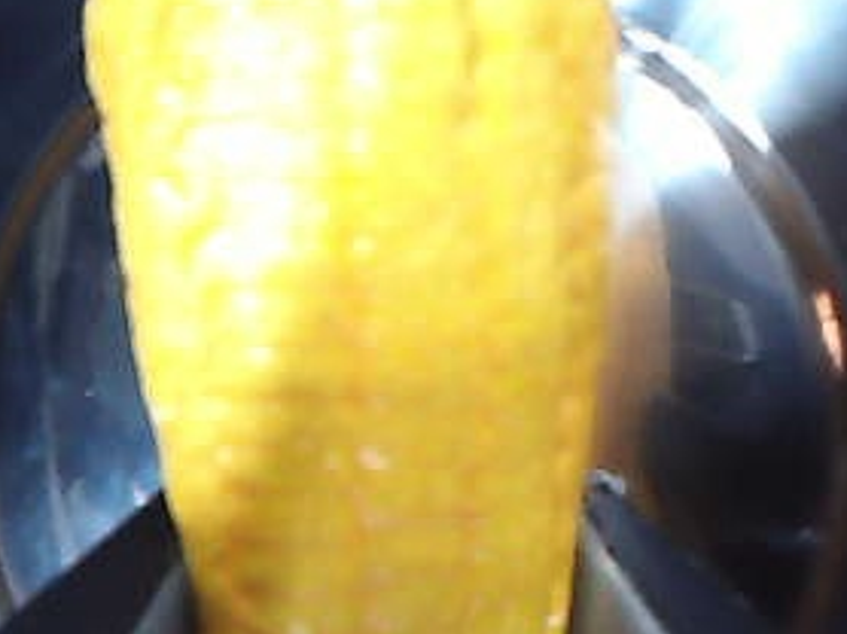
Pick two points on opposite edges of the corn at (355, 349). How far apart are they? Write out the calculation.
True size ≈ 3.8 cm
Endpoints: (135, 349), (604, 349)
Size in the image = 604 - 135 = 469 px
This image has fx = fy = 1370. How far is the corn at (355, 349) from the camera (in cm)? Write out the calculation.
Depth = focal length × true size / size in the image = 1370 × 3.8 / 469 = 11.1 cm
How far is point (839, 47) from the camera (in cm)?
15.8
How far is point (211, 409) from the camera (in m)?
0.106
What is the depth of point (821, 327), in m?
0.173
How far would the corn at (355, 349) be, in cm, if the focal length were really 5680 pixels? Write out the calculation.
Depth = focal length × true size / size in the image = 5680 × 3.8 / 469 = 46.0 cm
